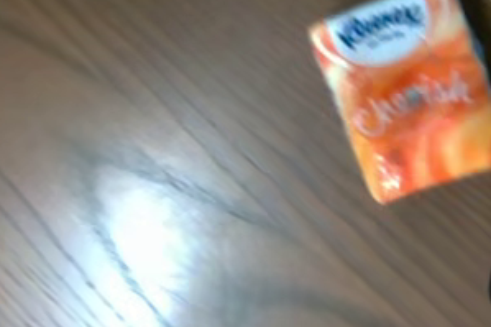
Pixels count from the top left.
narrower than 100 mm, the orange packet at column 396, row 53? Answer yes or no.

yes

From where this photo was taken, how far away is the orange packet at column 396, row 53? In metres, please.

0.193

